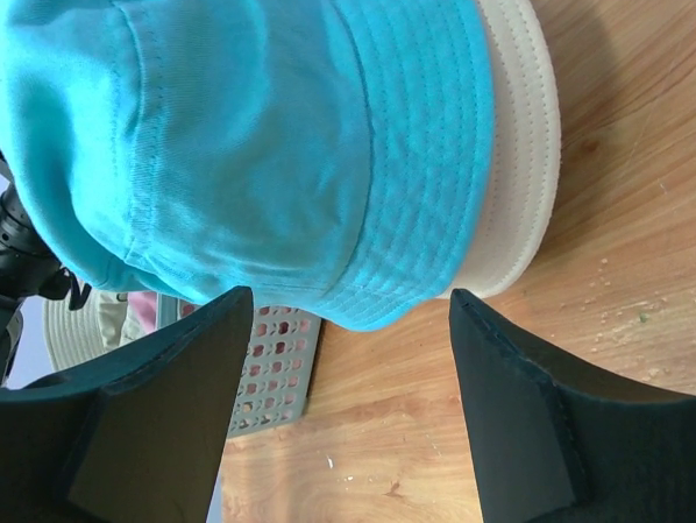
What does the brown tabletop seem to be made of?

It seems to be made of wood, or something with a wood-grain finish.

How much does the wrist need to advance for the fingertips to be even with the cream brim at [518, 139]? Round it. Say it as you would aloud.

Three inches

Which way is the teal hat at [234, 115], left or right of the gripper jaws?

Left

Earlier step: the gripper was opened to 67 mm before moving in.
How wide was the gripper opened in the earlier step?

The gripper was opened to 67 mm.

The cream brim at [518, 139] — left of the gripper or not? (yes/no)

No

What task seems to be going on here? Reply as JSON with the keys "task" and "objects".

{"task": "picking up or sorting hats", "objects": ["blue hat", "cream hat"]}

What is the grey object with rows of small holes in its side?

It looks like a basket.

